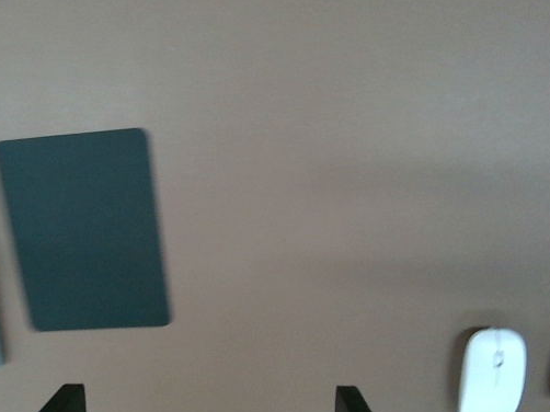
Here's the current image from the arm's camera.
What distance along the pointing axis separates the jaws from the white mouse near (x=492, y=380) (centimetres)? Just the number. 25.8
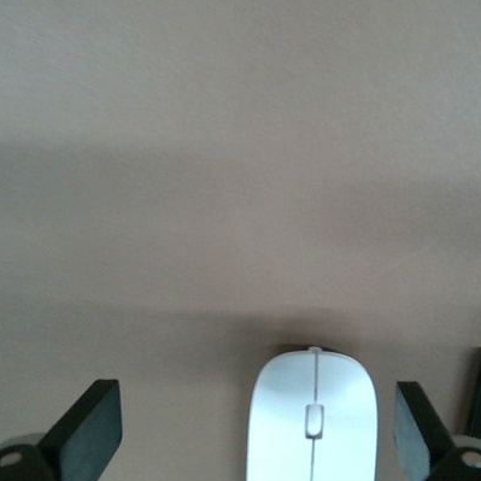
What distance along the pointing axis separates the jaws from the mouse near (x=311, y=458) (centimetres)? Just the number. 3.2
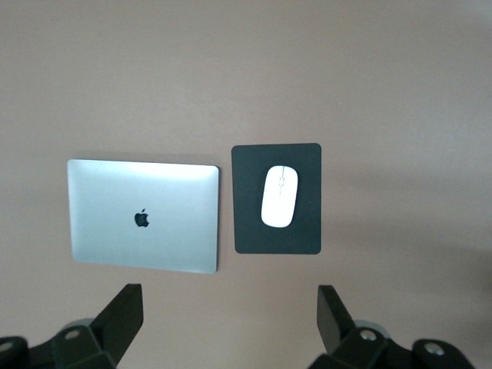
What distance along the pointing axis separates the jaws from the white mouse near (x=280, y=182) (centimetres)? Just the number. 36.9
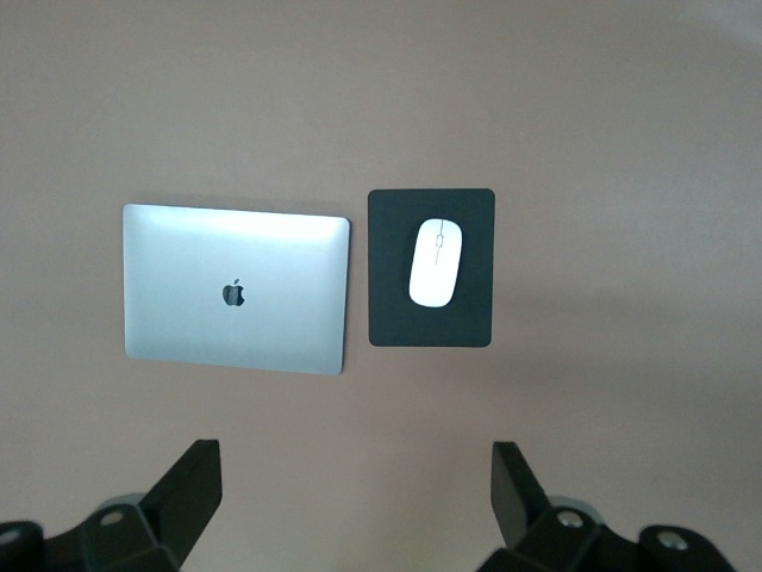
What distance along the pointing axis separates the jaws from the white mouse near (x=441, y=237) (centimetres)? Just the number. 42.6
